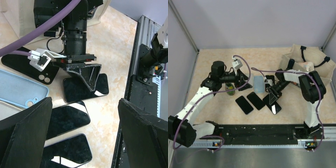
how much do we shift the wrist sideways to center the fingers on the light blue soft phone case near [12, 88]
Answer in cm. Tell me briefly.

18.9 cm to the left, roughly.

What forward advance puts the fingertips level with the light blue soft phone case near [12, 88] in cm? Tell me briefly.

13.8 cm from the fingertips.

